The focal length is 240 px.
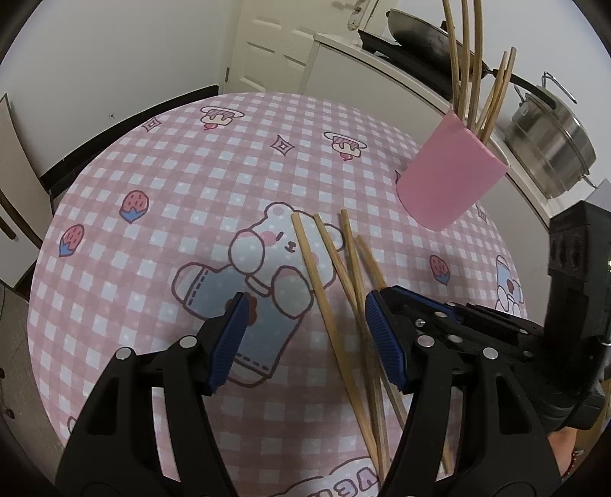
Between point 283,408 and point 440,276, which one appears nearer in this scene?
point 283,408

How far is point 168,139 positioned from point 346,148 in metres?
0.194

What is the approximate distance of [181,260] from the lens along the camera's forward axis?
14.0 centimetres

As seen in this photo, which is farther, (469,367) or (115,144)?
(115,144)

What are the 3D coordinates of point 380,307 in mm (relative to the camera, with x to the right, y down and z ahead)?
(33, 32, 100)

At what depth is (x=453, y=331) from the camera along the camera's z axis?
0.099 m

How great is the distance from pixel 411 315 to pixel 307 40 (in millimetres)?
1204

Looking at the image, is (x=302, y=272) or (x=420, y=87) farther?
(x=420, y=87)

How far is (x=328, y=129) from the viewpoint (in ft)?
0.885

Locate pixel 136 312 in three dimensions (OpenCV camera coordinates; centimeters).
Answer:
(-10.7, 4.7, 11.3)

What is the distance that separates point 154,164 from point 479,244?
371 millimetres

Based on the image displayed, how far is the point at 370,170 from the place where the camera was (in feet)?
0.809

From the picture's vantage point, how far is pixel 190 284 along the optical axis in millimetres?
134

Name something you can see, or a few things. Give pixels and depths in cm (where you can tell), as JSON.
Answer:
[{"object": "steel pot", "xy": [549, 142]}, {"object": "wok", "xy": [419, 42]}, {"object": "white door", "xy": [278, 42], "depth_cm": 91.5}, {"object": "pink cup", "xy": [450, 180], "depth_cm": 17.9}, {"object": "white counter", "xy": [362, 65], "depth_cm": 39.5}, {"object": "pink checked tablecloth", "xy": [183, 176], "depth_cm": 17.5}]

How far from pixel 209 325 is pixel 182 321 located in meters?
0.052

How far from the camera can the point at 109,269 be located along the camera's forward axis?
118 millimetres

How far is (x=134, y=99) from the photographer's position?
36.38 inches

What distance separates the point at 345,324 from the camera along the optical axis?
15.0 cm
